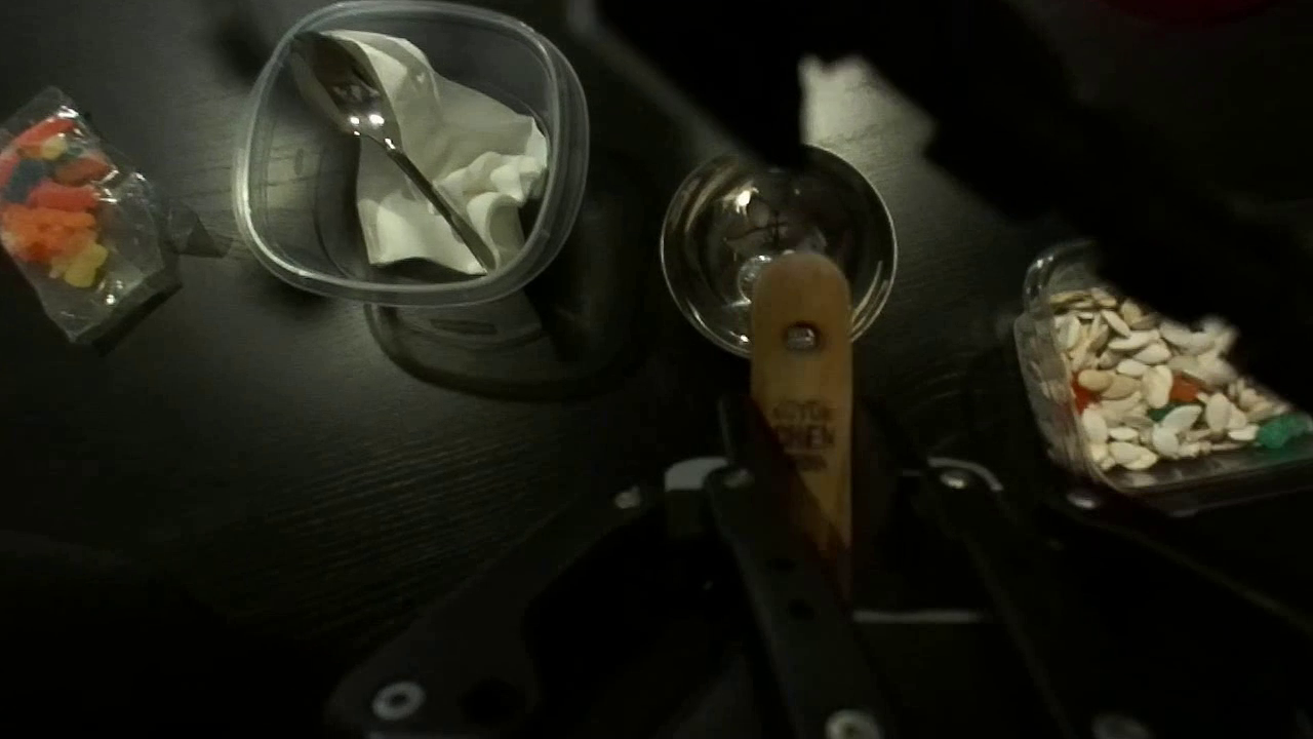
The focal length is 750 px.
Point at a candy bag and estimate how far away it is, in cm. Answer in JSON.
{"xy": [63, 216], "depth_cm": 43.8}
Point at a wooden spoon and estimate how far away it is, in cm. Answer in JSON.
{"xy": [805, 375], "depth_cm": 15.0}
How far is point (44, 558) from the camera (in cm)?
42.1
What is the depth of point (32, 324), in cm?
43.9
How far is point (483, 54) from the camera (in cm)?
40.9
